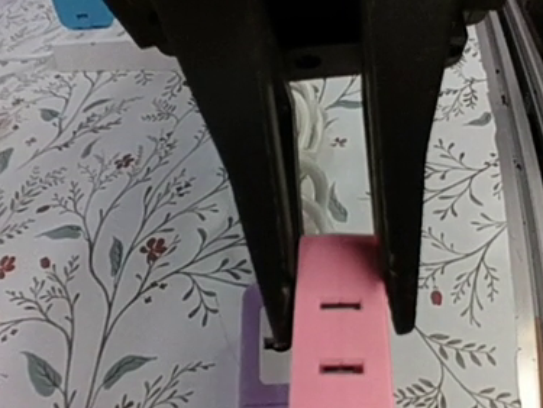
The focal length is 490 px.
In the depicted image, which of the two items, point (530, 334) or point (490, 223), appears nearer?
point (530, 334)

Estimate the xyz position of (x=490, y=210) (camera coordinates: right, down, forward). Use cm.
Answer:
(11.9, 0.3, 25.1)

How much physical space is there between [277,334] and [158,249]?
7.01 inches

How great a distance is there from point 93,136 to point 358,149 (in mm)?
193

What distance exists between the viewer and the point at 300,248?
9.6 centimetres

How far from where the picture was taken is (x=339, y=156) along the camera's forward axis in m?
0.300

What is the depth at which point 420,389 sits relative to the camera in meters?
0.184

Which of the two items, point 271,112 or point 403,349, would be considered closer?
point 271,112

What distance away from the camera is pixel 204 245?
257 mm

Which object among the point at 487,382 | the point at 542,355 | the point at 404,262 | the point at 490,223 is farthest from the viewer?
the point at 490,223

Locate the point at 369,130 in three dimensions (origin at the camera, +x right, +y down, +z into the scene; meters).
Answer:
(0.018, -0.013, 0.087)

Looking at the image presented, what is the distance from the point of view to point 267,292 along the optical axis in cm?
9.1

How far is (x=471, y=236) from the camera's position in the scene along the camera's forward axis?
24.0 cm

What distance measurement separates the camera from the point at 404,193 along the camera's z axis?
84 mm

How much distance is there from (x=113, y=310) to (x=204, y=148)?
130 millimetres

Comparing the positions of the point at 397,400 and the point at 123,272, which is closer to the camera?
the point at 397,400

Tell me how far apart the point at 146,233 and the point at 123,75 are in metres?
0.207

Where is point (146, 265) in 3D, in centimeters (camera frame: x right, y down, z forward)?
(-6.5, 3.1, 25.2)

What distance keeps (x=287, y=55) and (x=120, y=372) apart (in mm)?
155

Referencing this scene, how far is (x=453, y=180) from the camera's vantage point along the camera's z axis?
10.76 inches

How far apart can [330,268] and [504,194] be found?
219 mm

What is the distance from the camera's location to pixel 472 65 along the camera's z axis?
37.5cm

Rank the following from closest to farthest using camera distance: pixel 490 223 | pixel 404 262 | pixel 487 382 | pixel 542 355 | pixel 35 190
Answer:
pixel 404 262
pixel 487 382
pixel 542 355
pixel 490 223
pixel 35 190
